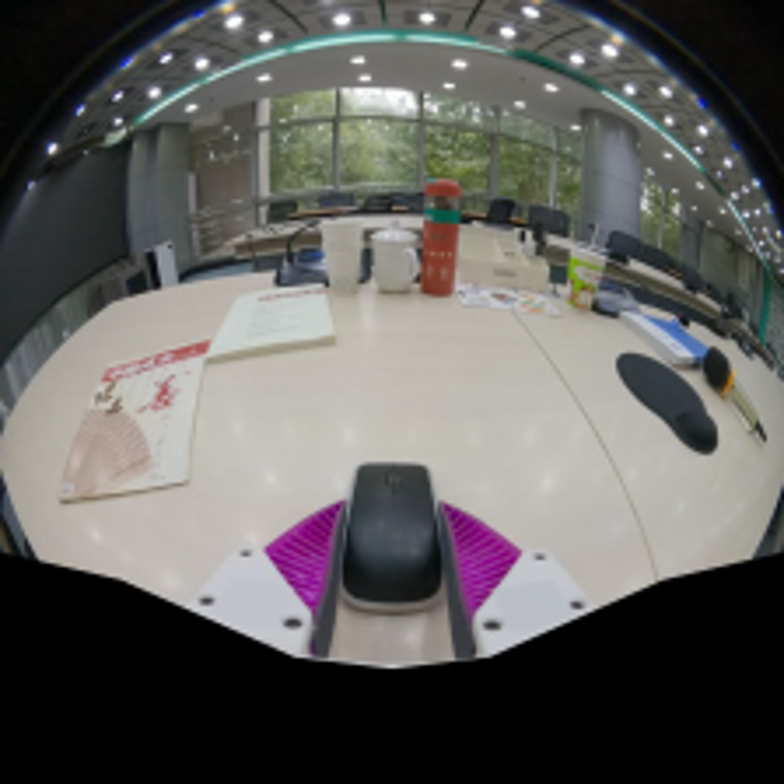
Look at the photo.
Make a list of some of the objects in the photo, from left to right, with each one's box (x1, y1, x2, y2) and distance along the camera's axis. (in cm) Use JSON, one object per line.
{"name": "white paper booklet", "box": [206, 287, 336, 360], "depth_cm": 43.9}
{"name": "white lidded mug", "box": [322, 220, 364, 294], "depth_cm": 48.9}
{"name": "white lidded mug", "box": [371, 220, 420, 294], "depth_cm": 49.6}
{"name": "red bottle", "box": [420, 178, 462, 298], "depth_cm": 45.0}
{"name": "white paper booklet", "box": [455, 284, 560, 318], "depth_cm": 55.8}
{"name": "beige box", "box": [458, 228, 550, 290], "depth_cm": 62.9}

